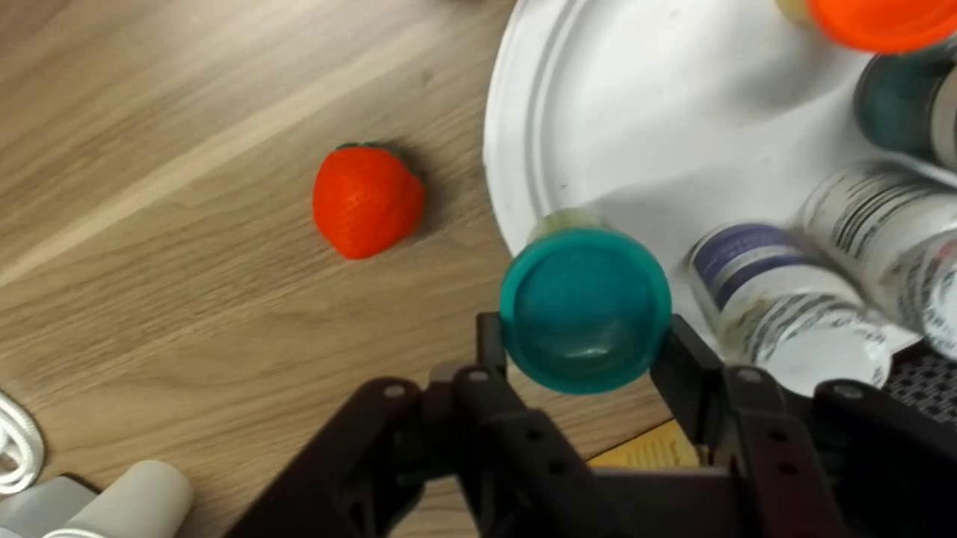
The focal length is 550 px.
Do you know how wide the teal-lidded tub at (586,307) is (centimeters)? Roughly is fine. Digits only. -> 5
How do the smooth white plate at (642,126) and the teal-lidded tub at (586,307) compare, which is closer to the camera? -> teal-lidded tub
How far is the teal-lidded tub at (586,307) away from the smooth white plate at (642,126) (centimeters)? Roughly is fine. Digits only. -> 10
